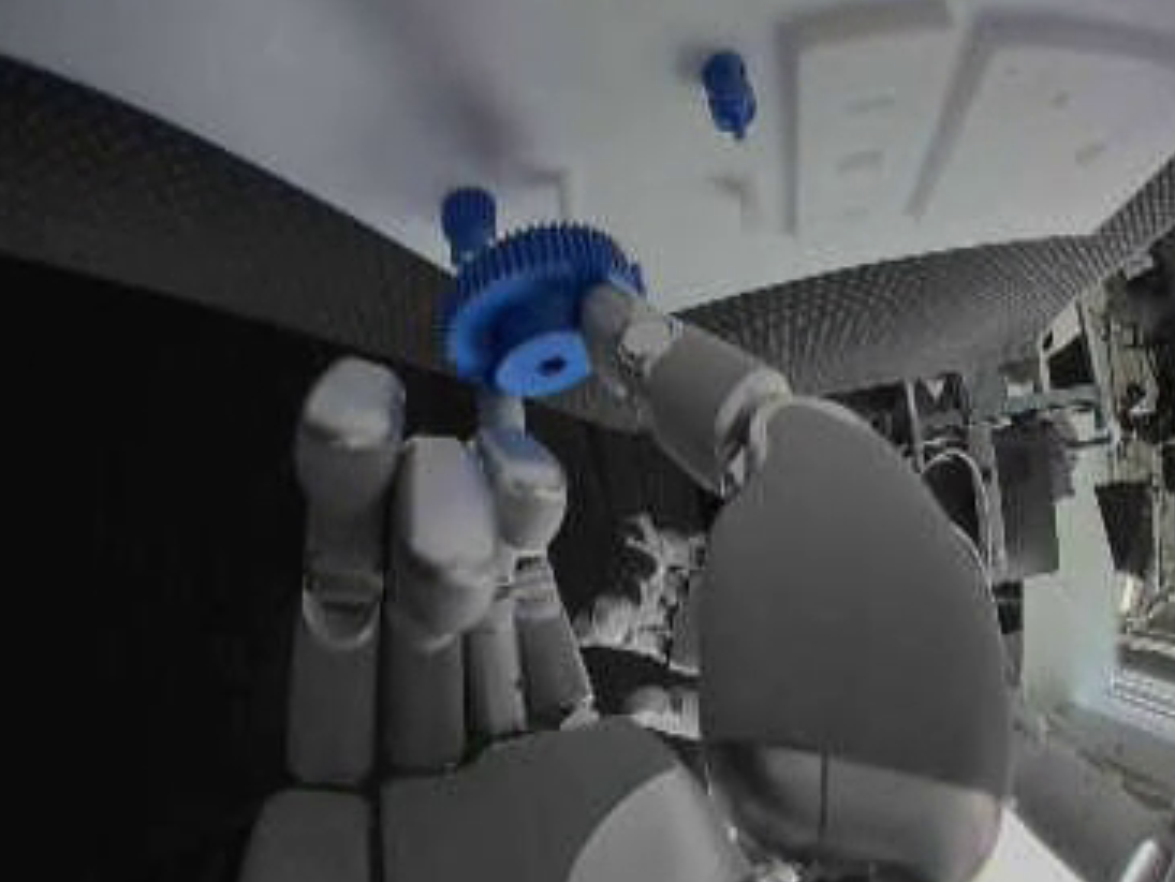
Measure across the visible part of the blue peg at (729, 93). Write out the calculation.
Actual size ≈ 2.3 cm
Edges: (717, 53), (743, 140)
Size in the image = √((743 - 717)² + (140 - 53)²) = 91 px
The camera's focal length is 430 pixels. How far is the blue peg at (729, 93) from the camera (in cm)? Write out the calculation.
Distance from the camera = focal length · actual size / size in the image = 430 · 2.3 / 91 = 10.9 cm
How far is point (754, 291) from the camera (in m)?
0.27
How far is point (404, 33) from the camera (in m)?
0.08
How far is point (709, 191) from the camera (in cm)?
16.5
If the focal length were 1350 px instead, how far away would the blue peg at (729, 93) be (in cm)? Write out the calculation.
Distance from the camera = focal length · actual size / size in the image = 1350 · 2.3 / 91 = 34.1 cm
